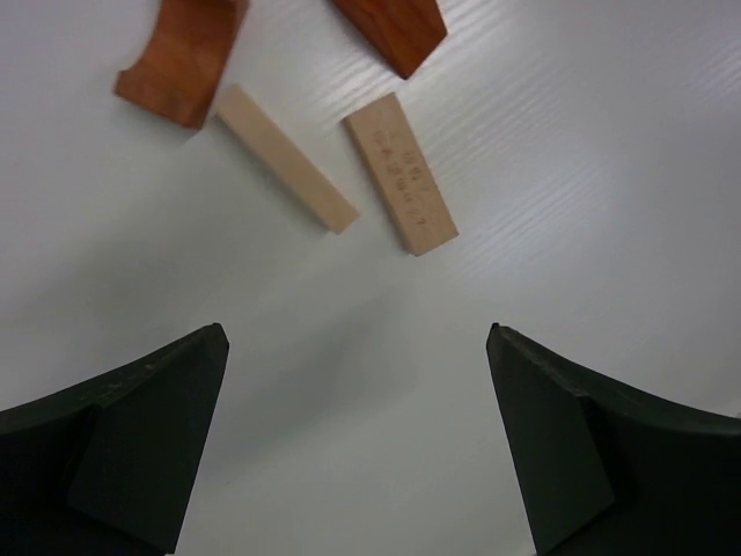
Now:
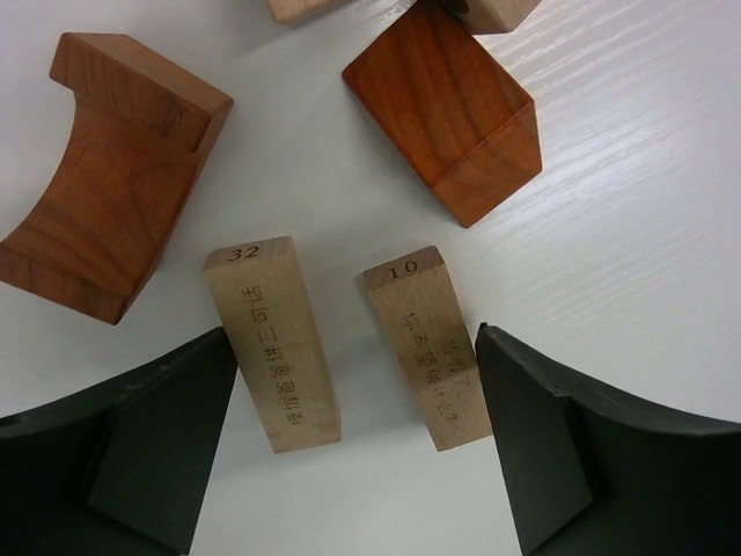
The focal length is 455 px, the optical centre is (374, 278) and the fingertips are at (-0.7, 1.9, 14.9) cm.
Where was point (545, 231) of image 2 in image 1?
[460, 78]
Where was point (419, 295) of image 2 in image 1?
[382, 116]
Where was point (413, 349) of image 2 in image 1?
[383, 160]
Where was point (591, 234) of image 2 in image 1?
[490, 79]
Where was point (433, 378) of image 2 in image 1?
[401, 185]
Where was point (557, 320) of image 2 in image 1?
[485, 150]
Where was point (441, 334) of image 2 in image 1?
[401, 147]
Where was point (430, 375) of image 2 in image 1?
[398, 183]
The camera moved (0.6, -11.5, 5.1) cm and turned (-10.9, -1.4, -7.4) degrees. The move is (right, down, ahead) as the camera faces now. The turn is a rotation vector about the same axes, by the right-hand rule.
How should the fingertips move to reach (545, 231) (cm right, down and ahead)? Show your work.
Match in image 1: (460, 78)
Lens distortion: small
Corrected for the turn = (460, 78) rotated by (10.9, 1.4, 7.4) degrees = (516, -22)
Shift in y = -22 − 231 = -253 px
Pixels from centre = -22 − 278 = -300 px
Depth = (focal length × move down − pixels from centre × move ahead) ÷ shift = (455 × (-11.5) − (-300) × 5.1) ÷ (-253) = (-5232.5 − (-1530)) ÷ (-253) = -3702.5 ÷ (-253) = 14.6 cm
Right of the camera = (x − centre x) × depth ÷ focal length = (545 − 374) × 14.6 ÷ 455 = 5.5 cm
Down from the camera = (y − centre y) × depth ÷ focal length = (231 − 278) × 14.6 ÷ 455 = -1.5 cm
From the fingertips = (right, down, depth) − fingertips = (5.5, -1.5, 14.6) − (-0.7, 1.9, 14.9) = (6.2, -3.4, -0.3) cm
Would the fingertips close on that exact spot? no
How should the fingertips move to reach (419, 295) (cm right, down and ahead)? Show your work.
Match in image 1: (382, 116)
Lens distortion: small
Corrected for the turn = (382, 116) rotated by (10.9, 1.4, 7.4) degrees = (423, 13)
Shift in y = 13 − 295 = -282 px
Pixels from centre = 13 − 278 = -265 px
Depth = (focal length × move down − pixels from centre × move ahead) ÷ shift = (455 × (-11.5) − (-265) × 5.1) ÷ (-282) = (-5232.5 − (-1351.5)) ÷ (-282) = -3881 ÷ (-282) = 13.8 cm
Right of the camera = (x − centre x) × depth ÷ focal length = (419 − 374) × 13.8 ÷ 455 = 1.4 cm
Down from the camera = (y − centre y) × depth ÷ focal length = (295 − 278) × 13.8 ÷ 455 = 0.5 cm
From the fingertips = (right, down, depth) − fingertips = (1.4, 0.5, 13.8) − (-0.7, 1.9, 14.9) = (2.1, -1.4, -1.1) cm
Would the fingertips close on that exact spot? maybe
